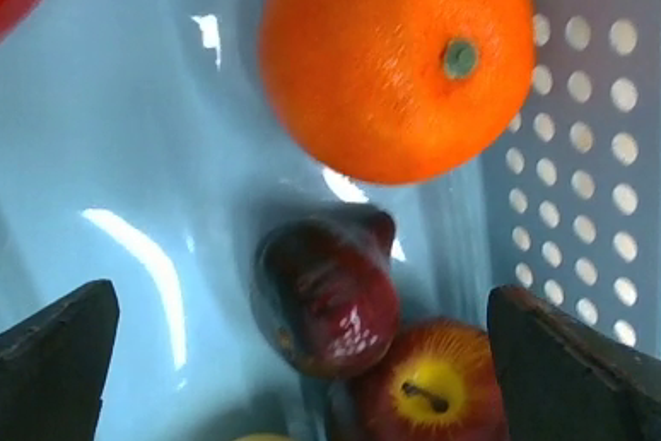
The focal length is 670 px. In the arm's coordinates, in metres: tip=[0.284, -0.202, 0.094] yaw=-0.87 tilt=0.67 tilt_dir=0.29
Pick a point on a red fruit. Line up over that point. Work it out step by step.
Red fruit: pixel (327, 296)
Spot straight below the gripper: (235, 216)
Offset right in the image ≈ 0.018 m
Offset up in the image ≈ -0.015 m
Image right, in the arm's axes = (cos(yaw), sin(yaw)) = (cos(-0.87), sin(-0.87)) = (0.645, -0.764)
Image up, in the arm's axes = (-sin(yaw), cos(yaw)) = (0.764, 0.645)
Move = offset right * image right + offset up * image up = 0.018 * (0.645, -0.764) + (-0.015) * (0.764, 0.645) = (0.000, -0.023) m
New position = tip + move = (0.284, -0.202) + (0.000, -0.023) = (0.284, -0.225) m
Length of the move = sqrt(0.000^2 + (-0.023)^2) = 0.023 m
Lined up before moving (within 0.02 m)? 0.023 >= 0.02, so no
